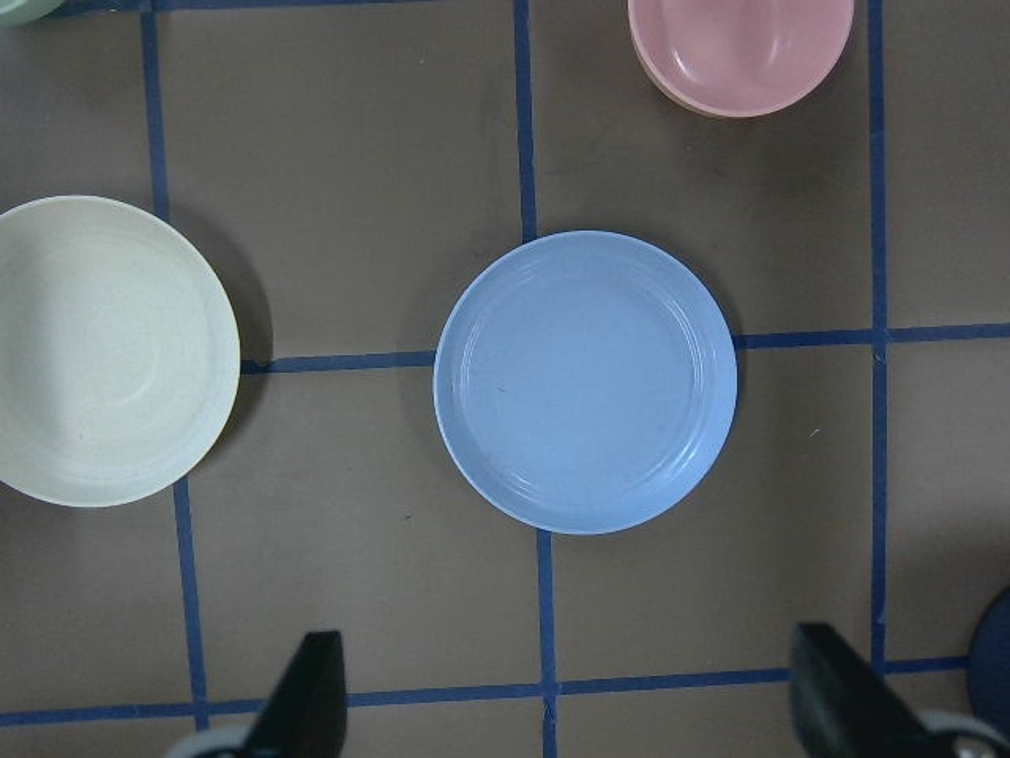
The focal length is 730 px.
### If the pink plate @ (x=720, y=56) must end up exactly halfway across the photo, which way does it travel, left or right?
left

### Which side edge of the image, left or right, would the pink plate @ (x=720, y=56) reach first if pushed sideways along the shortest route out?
right

